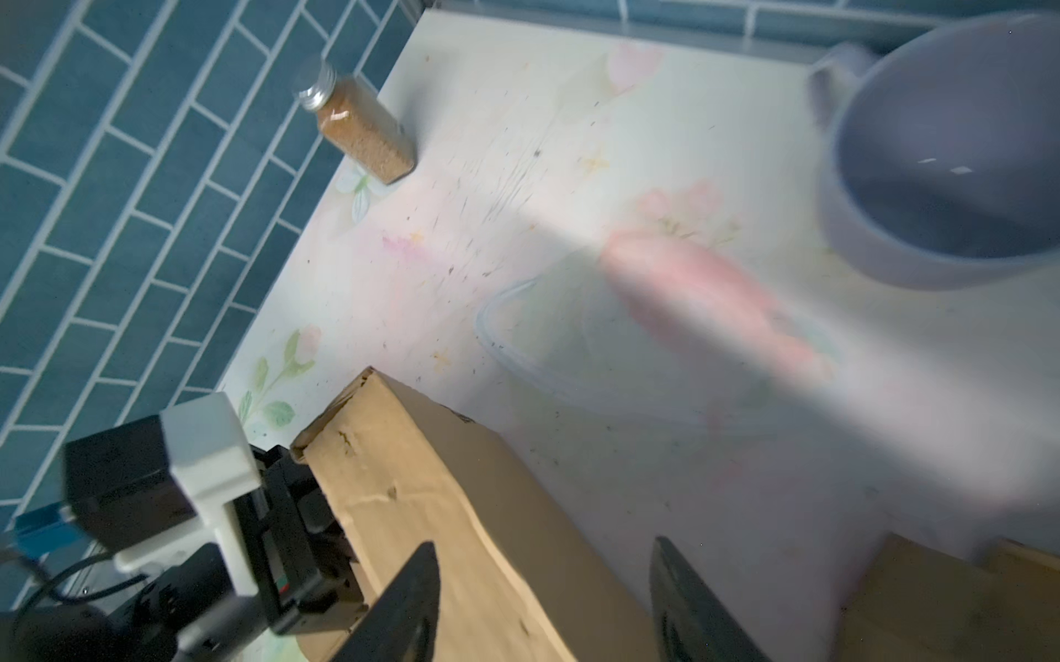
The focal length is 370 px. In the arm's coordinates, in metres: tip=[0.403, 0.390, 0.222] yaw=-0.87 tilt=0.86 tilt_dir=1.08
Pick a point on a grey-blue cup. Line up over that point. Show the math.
Grey-blue cup: pixel (940, 169)
Spot straight below the gripper: (642, 505)
Gap right in the image ~ 0.197 m
Gap up in the image ~ 0.185 m
Image right, in the arm's axes = (cos(yaw), sin(yaw)) = (cos(-0.87), sin(-0.87)) = (0.645, -0.764)
Image up, in the arm's axes = (-sin(yaw), cos(yaw)) = (0.764, 0.645)
Move = gap right * image right + gap up * image up = 0.197 * (0.645, -0.764) + 0.185 * (0.764, 0.645) = (0.268, -0.031) m
Goal = tip + move = (0.403, 0.390) + (0.268, -0.031) = (0.671, 0.359) m
Length of the move = sqrt(0.268**2 + (-0.031)**2) = 0.270 m
Lined up before moving (within 0.02 m)? 0.270 >= 0.02, so no
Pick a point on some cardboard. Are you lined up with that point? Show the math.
Cardboard: pixel (417, 474)
Spot straight below the gripper: (642, 505)
Gap right in the image ~ -0.064 m
Gap up in the image ~ 0.020 m
Image right, in the arm's axes = (cos(yaw), sin(yaw)) = (cos(-0.87), sin(-0.87)) = (0.645, -0.764)
Image up, in the arm's axes = (-sin(yaw), cos(yaw)) = (0.764, 0.645)
Move = gap right * image right + gap up * image up = -0.064 * (0.645, -0.764) + 0.020 * (0.764, 0.645) = (-0.026, 0.062) m
Goal = tip + move = (0.403, 0.390) + (-0.026, 0.062) = (0.377, 0.452) m
Length of the move = sqrt((-0.026)**2 + 0.062**2) = 0.067 m
Lined up (within 0.02 m)? 0.067 >= 0.02, so no
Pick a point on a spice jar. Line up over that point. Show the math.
Spice jar: pixel (362, 129)
Spot straight below the gripper: (642, 505)
Gap right in the image ~ -0.230 m
Gap up in the image ~ 0.323 m
Image right, in the arm's axes = (cos(yaw), sin(yaw)) = (cos(-0.87), sin(-0.87)) = (0.645, -0.764)
Image up, in the arm's axes = (-sin(yaw), cos(yaw)) = (0.764, 0.645)
Move = gap right * image right + gap up * image up = -0.230 * (0.645, -0.764) + 0.323 * (0.764, 0.645) = (0.098, 0.384) m
Goal = tip + move = (0.403, 0.390) + (0.098, 0.384) = (0.501, 0.774) m
Length of the move = sqrt(0.098**2 + 0.384**2) = 0.396 m
Lined up before moving (within 0.02 m)? 0.396 >= 0.02, so no
